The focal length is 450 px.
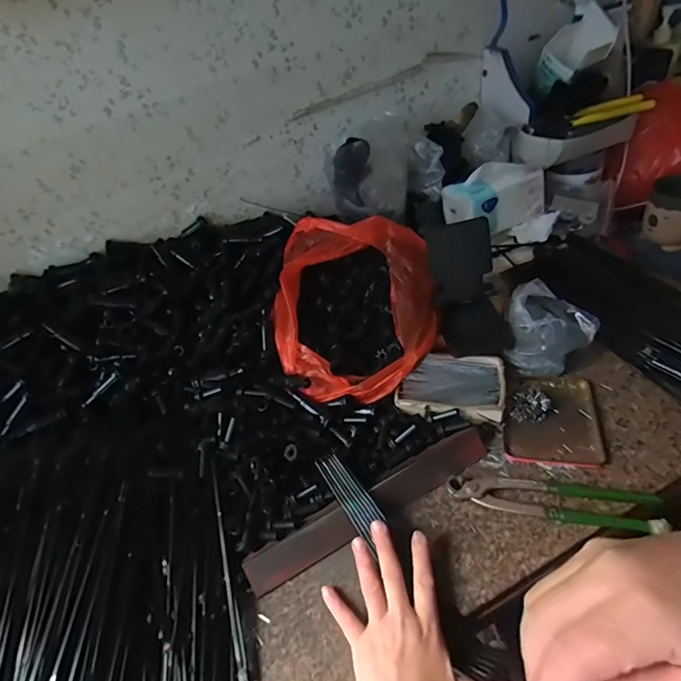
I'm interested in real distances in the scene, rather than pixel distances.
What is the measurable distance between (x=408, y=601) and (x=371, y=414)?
8.06 inches

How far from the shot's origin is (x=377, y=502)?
18.56 inches

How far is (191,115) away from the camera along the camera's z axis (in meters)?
0.665

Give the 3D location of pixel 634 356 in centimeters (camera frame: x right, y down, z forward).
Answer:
(36.2, 2.0, 55.4)

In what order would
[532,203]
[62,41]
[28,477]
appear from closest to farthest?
[28,477]
[62,41]
[532,203]

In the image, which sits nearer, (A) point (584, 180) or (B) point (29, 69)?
(B) point (29, 69)

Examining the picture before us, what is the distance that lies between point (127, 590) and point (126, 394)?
249 millimetres

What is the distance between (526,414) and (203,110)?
0.621m

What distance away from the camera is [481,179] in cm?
70.4

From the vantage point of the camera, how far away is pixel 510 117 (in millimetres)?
802

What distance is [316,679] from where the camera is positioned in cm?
39.1

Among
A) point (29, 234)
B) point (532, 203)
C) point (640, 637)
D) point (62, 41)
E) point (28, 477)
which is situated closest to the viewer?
point (640, 637)

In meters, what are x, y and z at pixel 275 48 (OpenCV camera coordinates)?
(-0.098, -0.436, 0.663)

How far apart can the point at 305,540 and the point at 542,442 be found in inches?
11.24

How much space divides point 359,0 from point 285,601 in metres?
0.809

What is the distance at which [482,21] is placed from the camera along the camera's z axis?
0.772 metres

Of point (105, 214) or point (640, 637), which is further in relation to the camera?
point (105, 214)

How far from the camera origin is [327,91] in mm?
731

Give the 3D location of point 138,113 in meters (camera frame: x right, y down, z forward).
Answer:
(-0.290, -0.325, 0.634)

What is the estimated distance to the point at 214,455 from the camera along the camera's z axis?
1.691 ft

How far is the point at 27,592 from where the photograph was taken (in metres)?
0.400

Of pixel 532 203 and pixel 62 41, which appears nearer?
pixel 62 41

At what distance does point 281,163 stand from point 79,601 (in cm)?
67.0
